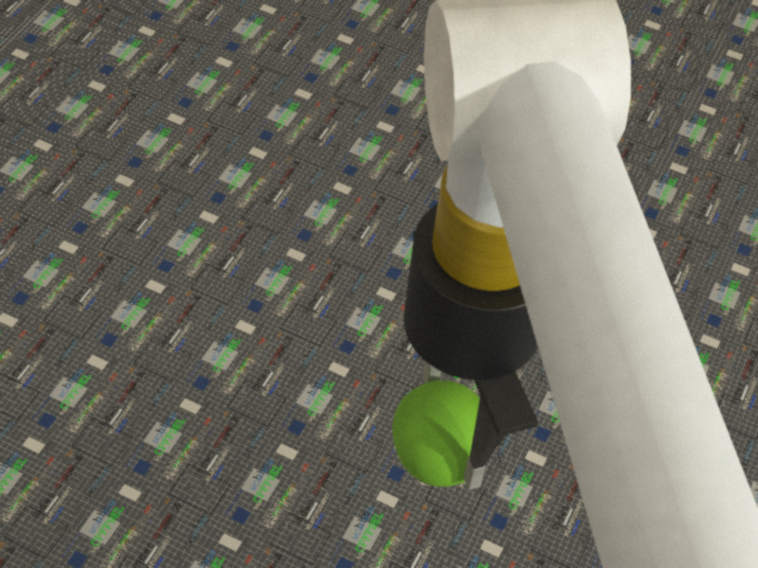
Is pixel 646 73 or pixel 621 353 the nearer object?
pixel 621 353

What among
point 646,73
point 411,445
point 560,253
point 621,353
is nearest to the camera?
point 621,353

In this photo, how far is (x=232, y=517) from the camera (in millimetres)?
1769

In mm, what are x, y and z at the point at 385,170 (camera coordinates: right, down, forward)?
(10, -182, 2151)

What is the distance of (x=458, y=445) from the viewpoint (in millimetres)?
777

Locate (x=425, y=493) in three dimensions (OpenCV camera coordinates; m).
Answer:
(0.063, 0.282, 1.806)

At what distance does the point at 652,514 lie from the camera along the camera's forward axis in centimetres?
40.0

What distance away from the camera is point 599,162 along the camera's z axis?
0.498 metres

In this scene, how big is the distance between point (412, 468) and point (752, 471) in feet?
3.881

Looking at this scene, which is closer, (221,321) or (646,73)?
(221,321)

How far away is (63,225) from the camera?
204.7 centimetres

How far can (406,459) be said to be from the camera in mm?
791

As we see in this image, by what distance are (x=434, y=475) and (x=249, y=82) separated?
1.555 meters

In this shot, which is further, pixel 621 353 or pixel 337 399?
pixel 337 399

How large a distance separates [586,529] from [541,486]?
85 mm

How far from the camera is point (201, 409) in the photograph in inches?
73.44

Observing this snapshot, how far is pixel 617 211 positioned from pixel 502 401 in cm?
22.3

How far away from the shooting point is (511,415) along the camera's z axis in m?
0.681

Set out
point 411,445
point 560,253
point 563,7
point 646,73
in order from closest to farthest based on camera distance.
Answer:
point 560,253 < point 563,7 < point 411,445 < point 646,73

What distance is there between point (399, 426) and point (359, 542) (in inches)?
39.30

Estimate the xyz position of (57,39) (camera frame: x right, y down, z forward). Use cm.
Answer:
(-54.9, -41.8, 229.0)

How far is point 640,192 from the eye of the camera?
2.153 m

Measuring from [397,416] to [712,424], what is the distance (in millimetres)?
388
